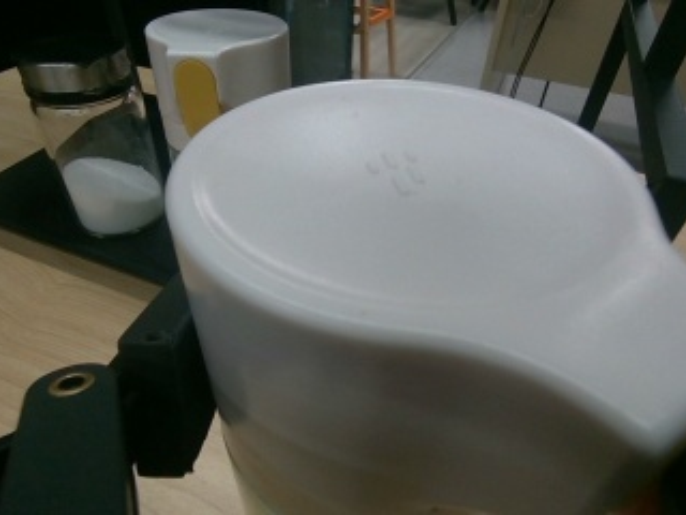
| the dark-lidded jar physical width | 2.2 inches |
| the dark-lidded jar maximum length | 4.4 inches |
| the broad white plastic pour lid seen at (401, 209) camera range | 2.1 inches |
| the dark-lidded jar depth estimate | 8.9 inches |
